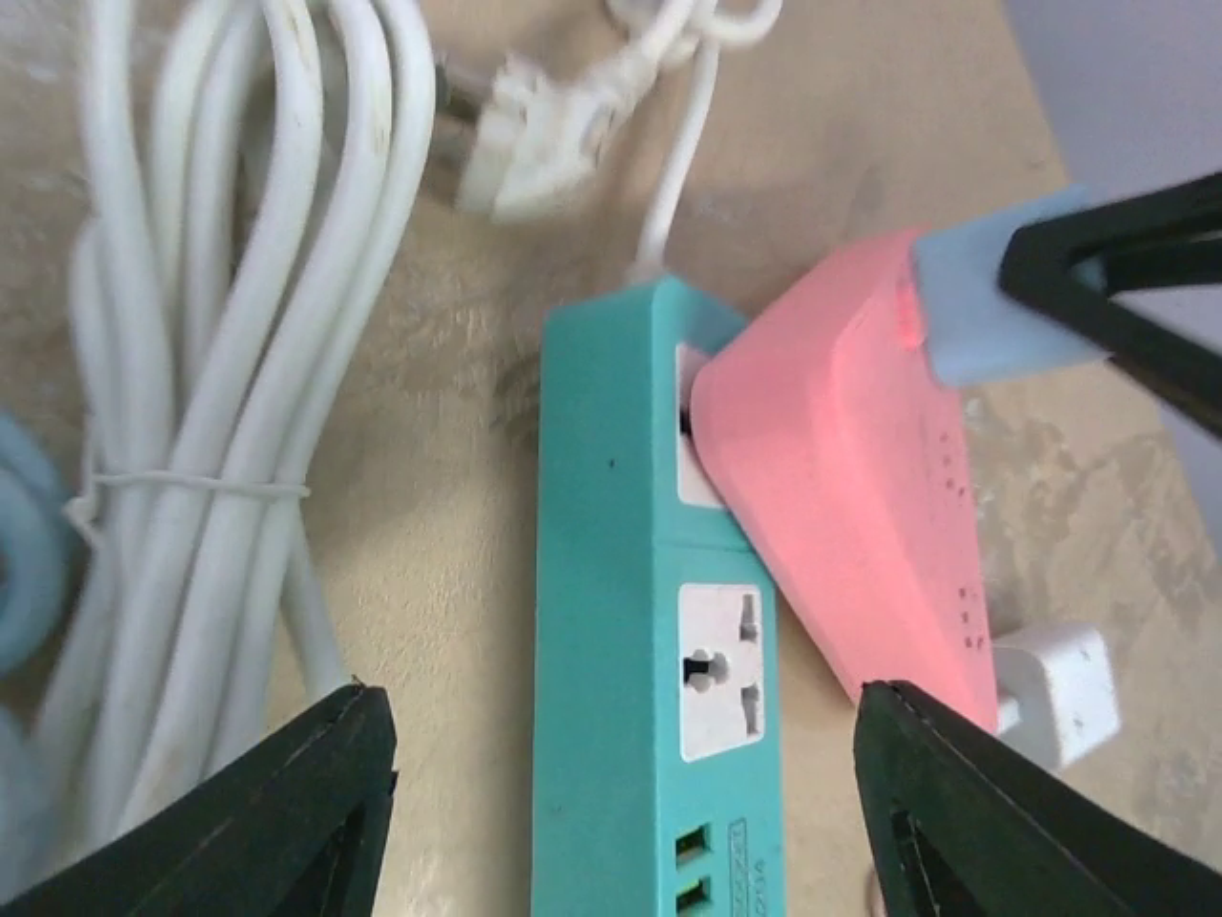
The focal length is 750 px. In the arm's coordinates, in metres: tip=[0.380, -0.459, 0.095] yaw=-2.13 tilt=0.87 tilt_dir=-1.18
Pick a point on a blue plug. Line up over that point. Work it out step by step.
Blue plug: at (993, 287)
Where the gripper would land: (424, 689)
Offset right in the picture ≈ 0.119 m
Offset up in the picture ≈ 0.095 m
Picture right, in the arm's axes = (cos(yaw), sin(yaw)) = (cos(-2.13), sin(-2.13)) = (-0.531, -0.848)
Picture up, in the arm's axes = (-sin(yaw), cos(yaw)) = (0.848, -0.531)
Move = offset right × picture right + offset up × picture up = 0.119 × (-0.531, -0.848) + 0.095 × (0.848, -0.531) = (0.017, -0.151) m
Target = tip + move = (0.380, -0.459) + (0.017, -0.151) = (0.397, -0.610) m
Length of the move = √(0.017² + (-0.151)²) = 0.152 m
Already lined up (within 0.02 m)? 0.152 ≥ 0.02, so no
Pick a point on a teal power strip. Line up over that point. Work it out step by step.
Teal power strip: at (631, 633)
Where the gripper would land: (424, 689)
Offset right in the picture ≈ 0.025 m
Offset up in the picture ≈ 0.012 m
Picture right, in the arm's axes = (cos(yaw), sin(yaw)) = (cos(-2.13), sin(-2.13)) = (-0.531, -0.848)
Picture up, in the arm's axes = (-sin(yaw), cos(yaw)) = (0.848, -0.531)
Move = offset right × picture right + offset up × picture up = 0.025 × (-0.531, -0.848) + 0.012 × (0.848, -0.531) = (-0.003, -0.028) m
Target = tip + move = (0.380, -0.459) + (-0.003, -0.028) = (0.377, -0.487) m
Length of the move = √((-0.003)² + (-0.028)²) = 0.028 m
Already lined up (within 0.02 m)? 0.028 ≥ 0.02, so no
